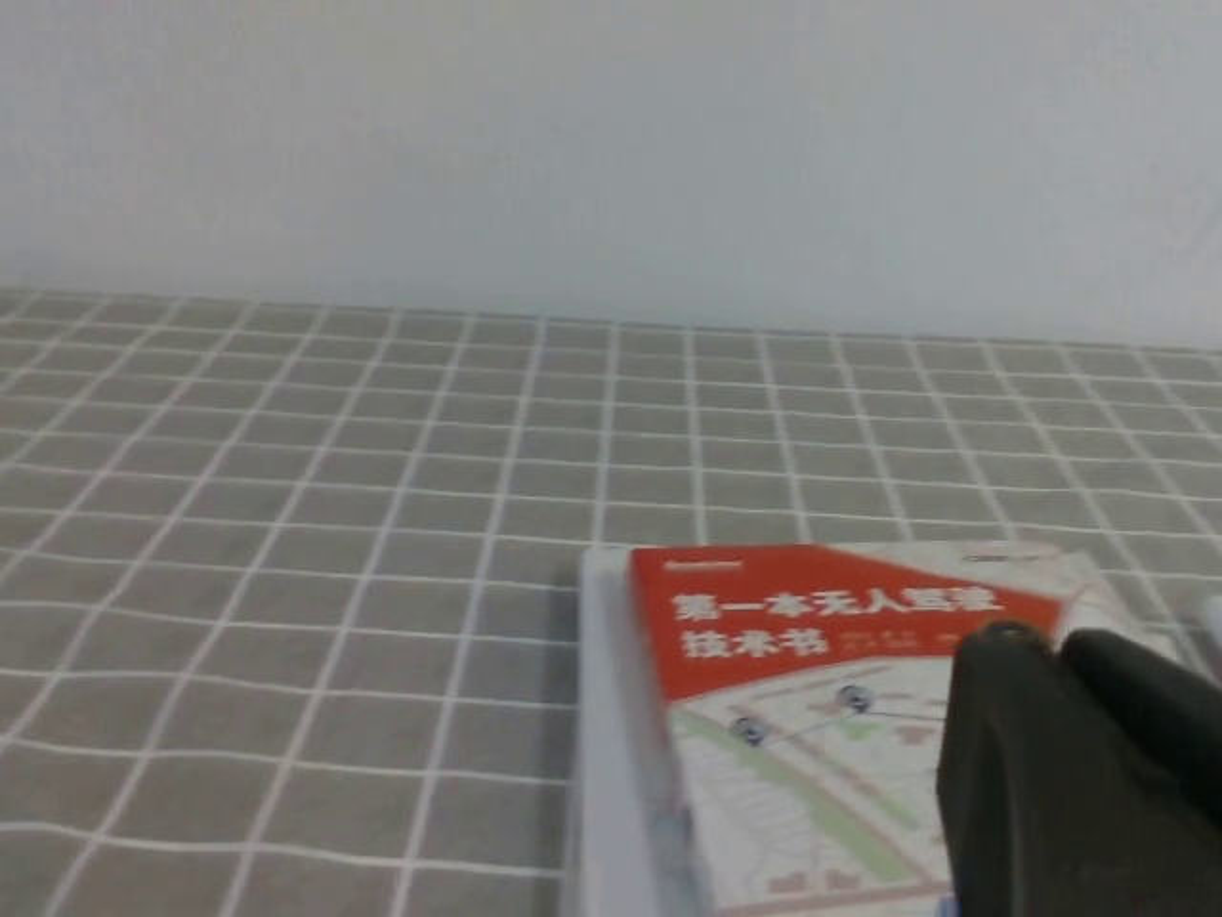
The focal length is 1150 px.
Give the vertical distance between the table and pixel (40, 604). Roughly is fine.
~0 centimeters
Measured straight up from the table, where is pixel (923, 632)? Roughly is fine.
~4 centimeters
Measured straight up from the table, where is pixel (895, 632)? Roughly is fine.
~4 centimeters
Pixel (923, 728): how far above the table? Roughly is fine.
~4 centimeters
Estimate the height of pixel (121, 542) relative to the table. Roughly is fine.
~0 centimeters
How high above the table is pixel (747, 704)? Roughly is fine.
~3 centimeters
